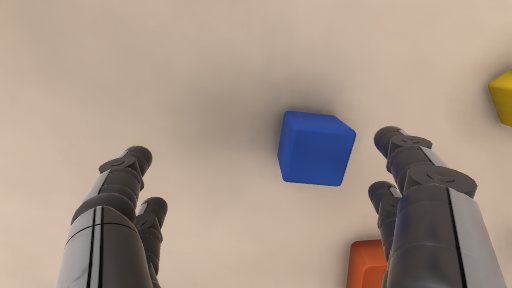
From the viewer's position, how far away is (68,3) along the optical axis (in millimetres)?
167

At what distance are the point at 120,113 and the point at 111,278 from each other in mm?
192

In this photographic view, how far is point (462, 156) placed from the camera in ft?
0.725

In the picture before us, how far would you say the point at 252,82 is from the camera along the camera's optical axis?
19.1 cm

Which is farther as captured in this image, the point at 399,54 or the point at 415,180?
the point at 399,54

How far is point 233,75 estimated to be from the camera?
0.189 m

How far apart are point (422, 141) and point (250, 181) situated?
0.531 feet

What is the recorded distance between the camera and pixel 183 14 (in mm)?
170

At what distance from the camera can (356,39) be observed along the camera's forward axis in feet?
0.585

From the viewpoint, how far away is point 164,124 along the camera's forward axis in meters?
0.205

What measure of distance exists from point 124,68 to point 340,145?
19.2 centimetres

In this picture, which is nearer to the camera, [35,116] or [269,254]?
[35,116]

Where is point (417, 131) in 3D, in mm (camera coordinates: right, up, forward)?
(159, 12, 210)

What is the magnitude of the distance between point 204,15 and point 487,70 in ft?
0.820

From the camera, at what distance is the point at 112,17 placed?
17.1 centimetres

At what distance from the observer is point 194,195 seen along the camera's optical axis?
9.34 inches

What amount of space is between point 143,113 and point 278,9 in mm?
150

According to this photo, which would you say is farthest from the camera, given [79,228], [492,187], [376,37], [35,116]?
[492,187]

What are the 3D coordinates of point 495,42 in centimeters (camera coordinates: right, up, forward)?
(20.2, 8.6, 18.0)

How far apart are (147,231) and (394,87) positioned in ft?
0.731

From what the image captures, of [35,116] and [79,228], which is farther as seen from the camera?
[35,116]

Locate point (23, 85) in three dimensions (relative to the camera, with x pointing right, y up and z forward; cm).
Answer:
(-20.8, 5.2, 19.0)

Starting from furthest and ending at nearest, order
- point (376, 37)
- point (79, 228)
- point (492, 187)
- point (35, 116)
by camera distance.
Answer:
point (492, 187), point (35, 116), point (376, 37), point (79, 228)
